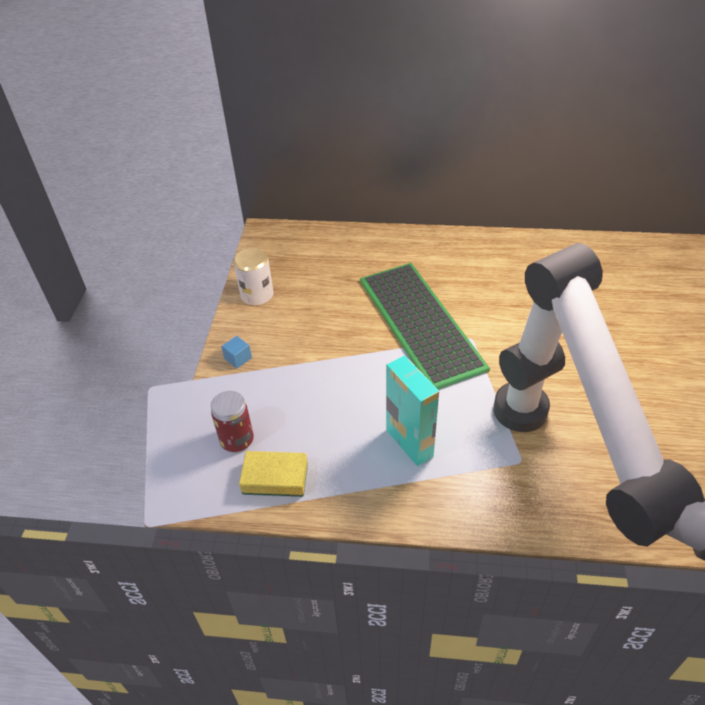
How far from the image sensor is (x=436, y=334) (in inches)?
57.68

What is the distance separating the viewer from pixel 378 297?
1548 millimetres

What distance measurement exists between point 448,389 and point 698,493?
23.17 inches

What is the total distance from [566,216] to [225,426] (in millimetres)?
972

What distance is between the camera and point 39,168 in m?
3.09

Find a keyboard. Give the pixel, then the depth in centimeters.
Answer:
(424, 326), 148.2 centimeters

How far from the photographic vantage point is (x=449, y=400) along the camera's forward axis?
4.485 feet

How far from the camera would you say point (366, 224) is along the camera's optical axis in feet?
5.75

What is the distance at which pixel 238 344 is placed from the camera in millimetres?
1432

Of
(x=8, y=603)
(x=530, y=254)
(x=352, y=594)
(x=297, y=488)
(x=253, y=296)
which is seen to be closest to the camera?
(x=352, y=594)

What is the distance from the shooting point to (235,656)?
0.84m

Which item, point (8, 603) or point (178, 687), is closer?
point (8, 603)

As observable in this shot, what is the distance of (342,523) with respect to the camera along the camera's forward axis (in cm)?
119.6

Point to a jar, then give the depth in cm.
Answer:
(232,421), 123.4 cm

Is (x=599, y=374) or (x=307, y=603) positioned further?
(x=599, y=374)

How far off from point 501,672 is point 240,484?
22.63 inches

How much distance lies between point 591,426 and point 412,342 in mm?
385

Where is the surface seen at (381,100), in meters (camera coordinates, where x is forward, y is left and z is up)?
(1.516, -0.061, 0.542)

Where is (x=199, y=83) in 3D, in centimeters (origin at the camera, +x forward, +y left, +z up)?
(358.1, 77.9, 136.6)
